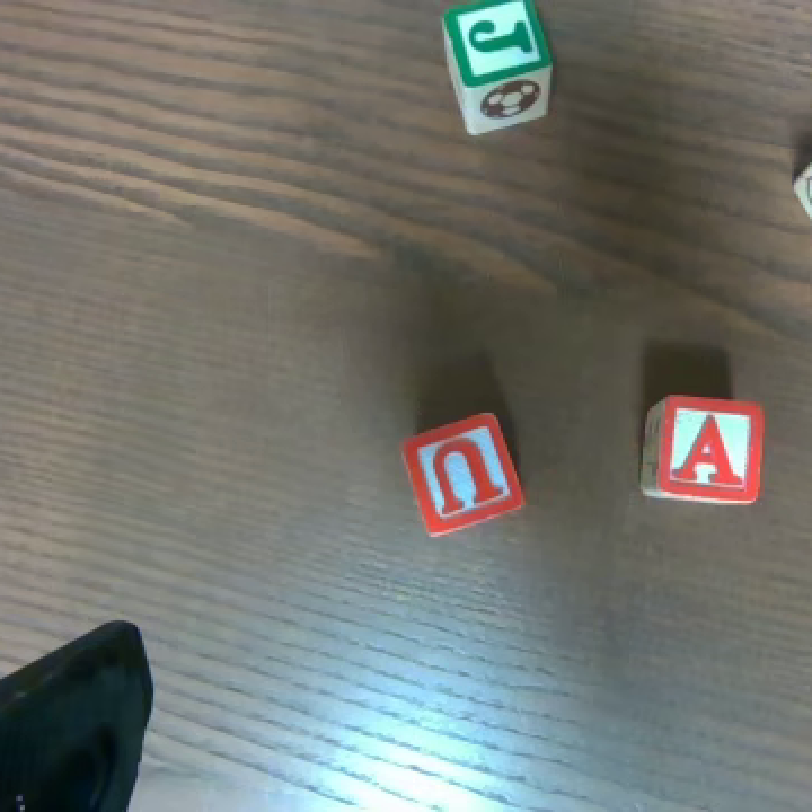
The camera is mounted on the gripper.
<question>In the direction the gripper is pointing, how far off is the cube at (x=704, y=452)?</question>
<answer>About 0.119 m</answer>
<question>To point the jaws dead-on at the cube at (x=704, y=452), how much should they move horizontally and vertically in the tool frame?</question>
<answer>Right: 0.064 m, down: 0.035 m</answer>
